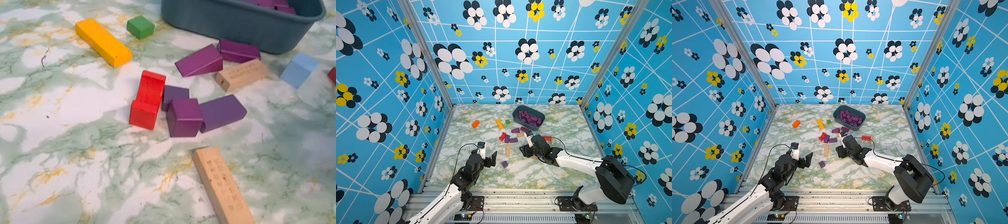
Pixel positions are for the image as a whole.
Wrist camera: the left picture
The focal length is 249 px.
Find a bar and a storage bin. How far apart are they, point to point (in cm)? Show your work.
Bar: at (237, 51), depth ≈ 36.3 cm
Storage bin: at (226, 19), depth ≈ 36.3 cm
Offset in the image plane ≈ 4.8 cm
Depth offset = 36.3 - 36.3 = 0.0 cm
Total distance = sqrt(offset in the image plane^2 + depth offset^2) = sqrt(4.8^2 + 0.0^2) = 4.8 cm
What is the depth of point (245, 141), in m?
0.28
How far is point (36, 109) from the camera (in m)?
0.28
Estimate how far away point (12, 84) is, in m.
0.29
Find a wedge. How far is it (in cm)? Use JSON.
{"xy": [199, 60], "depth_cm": 34.1}
